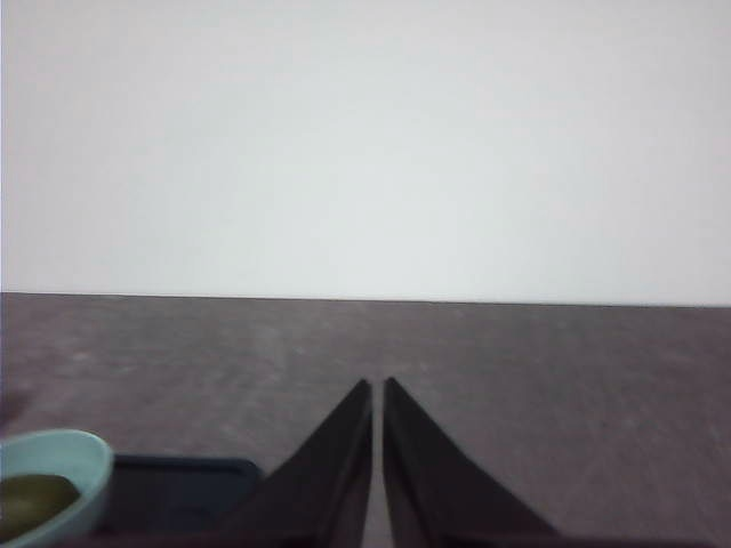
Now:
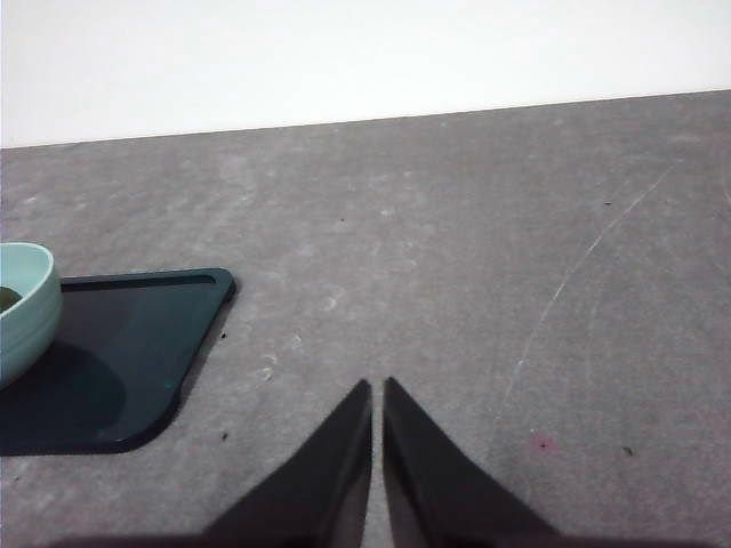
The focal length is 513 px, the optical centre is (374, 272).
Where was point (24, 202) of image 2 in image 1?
[74, 358]
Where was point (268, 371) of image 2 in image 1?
out of view
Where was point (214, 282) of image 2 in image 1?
[241, 475]
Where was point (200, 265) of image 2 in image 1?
[230, 450]
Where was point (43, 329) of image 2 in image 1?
[94, 522]
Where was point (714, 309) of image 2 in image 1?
out of view
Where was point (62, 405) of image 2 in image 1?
out of view
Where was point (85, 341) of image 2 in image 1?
[121, 528]
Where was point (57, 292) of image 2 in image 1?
[110, 485]
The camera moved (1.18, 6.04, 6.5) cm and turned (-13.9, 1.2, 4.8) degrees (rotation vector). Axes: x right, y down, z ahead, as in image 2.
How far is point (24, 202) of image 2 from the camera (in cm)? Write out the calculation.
Same point in image 1: (74, 358)
Lens distortion: small
Corrected for the turn = (74, 358) rotated by (13.9, -1.2, -4.8) degrees = (68, 258)
Parallax in y = 258 - 202 = 56 px
Pixels from centre = 258 - 272 = -14 px
Depth = (focal length * move down - pixels from centre * move ahead) / parallax = (513 * 6.04 - (-14) * 6.5) / 56 = (3098.52 - (-91)) / 56 = 3189.52 / 56 = 57.0 cm
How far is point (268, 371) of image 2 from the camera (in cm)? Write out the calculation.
Same point in image 1: out of view, so can't triangulate
Depth ~ 30.4 cm
